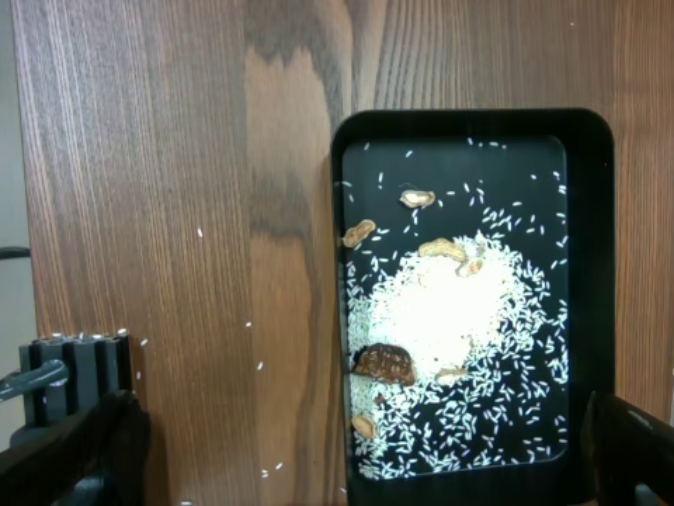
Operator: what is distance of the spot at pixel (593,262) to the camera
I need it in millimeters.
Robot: 309 mm
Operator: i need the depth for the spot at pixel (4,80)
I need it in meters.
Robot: 1.075 m
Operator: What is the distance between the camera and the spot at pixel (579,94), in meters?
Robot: 0.328 m
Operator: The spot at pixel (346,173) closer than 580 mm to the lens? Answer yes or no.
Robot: yes
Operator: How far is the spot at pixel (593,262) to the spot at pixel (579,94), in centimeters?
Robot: 12.6 cm
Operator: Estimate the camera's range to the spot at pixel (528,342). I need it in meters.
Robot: 0.333 m
